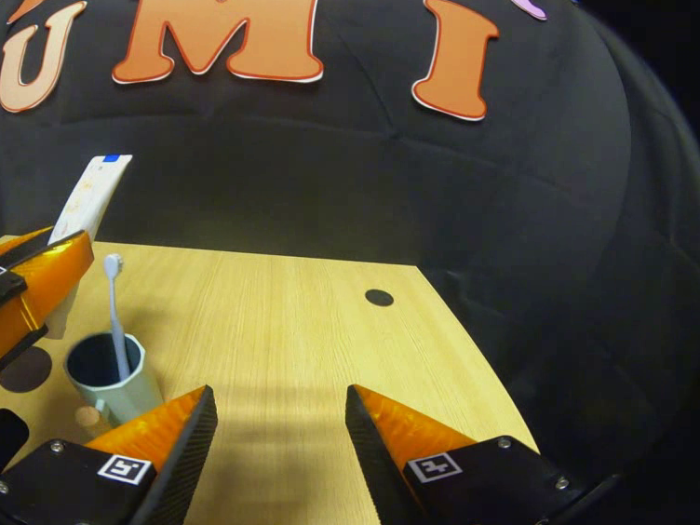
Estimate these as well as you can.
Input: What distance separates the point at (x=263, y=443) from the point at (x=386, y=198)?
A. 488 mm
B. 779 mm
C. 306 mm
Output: A
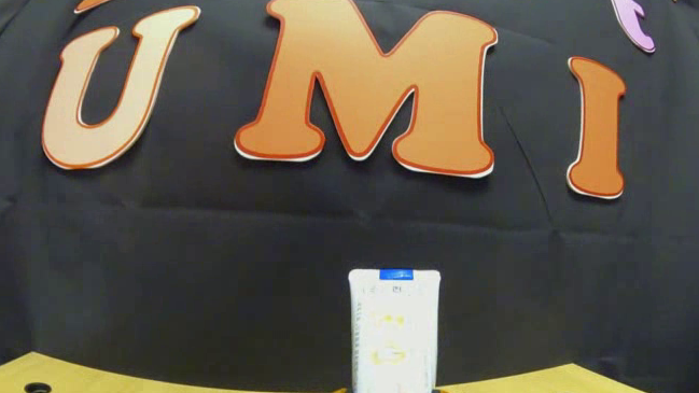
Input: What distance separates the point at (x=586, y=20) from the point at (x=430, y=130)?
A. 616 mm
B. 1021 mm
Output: A
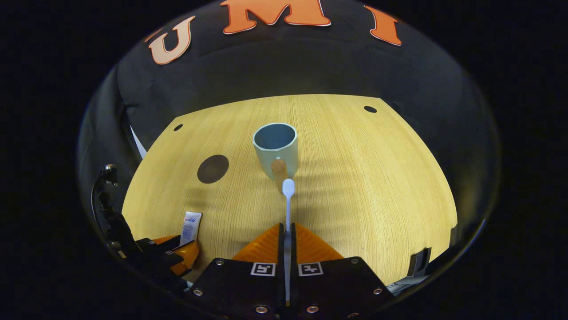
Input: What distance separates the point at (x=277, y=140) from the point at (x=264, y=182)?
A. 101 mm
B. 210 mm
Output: A
